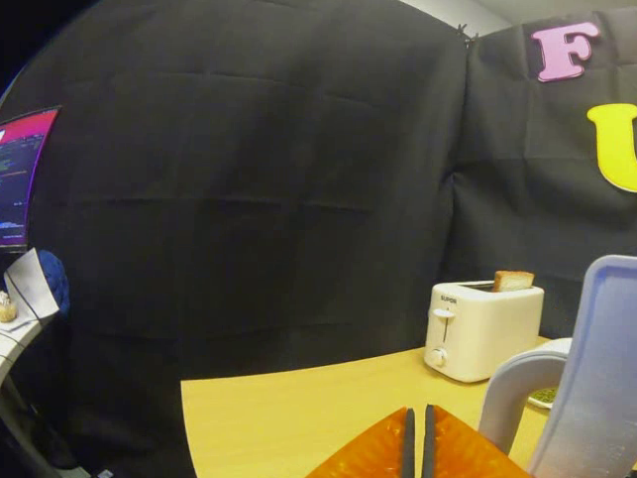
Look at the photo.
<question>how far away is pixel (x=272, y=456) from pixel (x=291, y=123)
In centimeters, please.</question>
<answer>Straight line: 82.8 cm.</answer>
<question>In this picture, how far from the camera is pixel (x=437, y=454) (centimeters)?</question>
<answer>Pixel (x=437, y=454) sits about 8.4 cm away.</answer>
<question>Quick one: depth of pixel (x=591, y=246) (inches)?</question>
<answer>Estimated at 22.1 in.</answer>
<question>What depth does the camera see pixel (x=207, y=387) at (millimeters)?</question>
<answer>Estimated at 424 mm.</answer>
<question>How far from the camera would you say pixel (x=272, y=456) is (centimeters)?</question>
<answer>27.0 cm from the camera.</answer>
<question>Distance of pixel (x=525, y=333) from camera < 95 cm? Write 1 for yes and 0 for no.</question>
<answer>1</answer>
